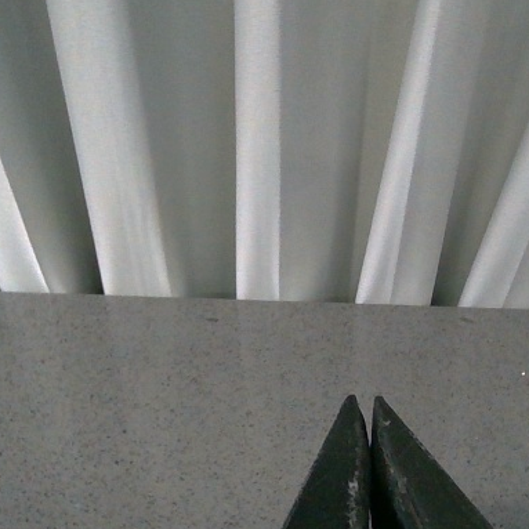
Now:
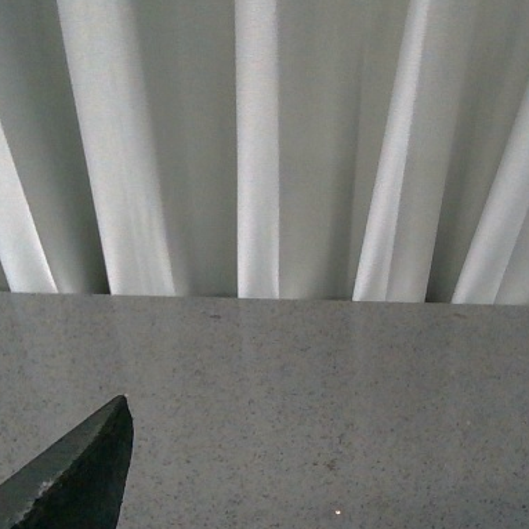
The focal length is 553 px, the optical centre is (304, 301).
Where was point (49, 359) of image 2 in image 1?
[38, 366]
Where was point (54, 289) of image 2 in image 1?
[45, 288]
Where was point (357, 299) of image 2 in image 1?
[360, 301]
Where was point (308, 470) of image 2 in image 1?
hidden
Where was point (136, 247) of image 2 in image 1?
[130, 248]
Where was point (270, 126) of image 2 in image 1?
[270, 122]
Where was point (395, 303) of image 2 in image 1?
[400, 306]
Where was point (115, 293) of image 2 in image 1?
[108, 293]
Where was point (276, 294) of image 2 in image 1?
[277, 296]
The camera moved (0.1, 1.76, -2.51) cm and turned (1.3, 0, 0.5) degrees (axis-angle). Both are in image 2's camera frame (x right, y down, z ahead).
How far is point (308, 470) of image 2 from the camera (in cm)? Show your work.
Same point in image 1: hidden, so can't triangulate
Depth by eye ≈ 44.3 cm
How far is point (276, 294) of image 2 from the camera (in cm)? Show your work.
Same point in image 1: (277, 296)
Lens distortion: small
Corrected for the turn = (277, 296) rotated by (-1.3, 0, -0.5) degrees = (277, 309)
Disparity in y = 309 - 294 = 15 px
Pixels from centre = 309 - 301 = 8 px
Depth = (focal length × move down - pixels from centre × move ahead) / disparity = (553 × 1.76 - 8 × (-2.51)) / 15 = (973.28 - (-20.08)) / 15 = 993.36 / 15 = 66.2 cm
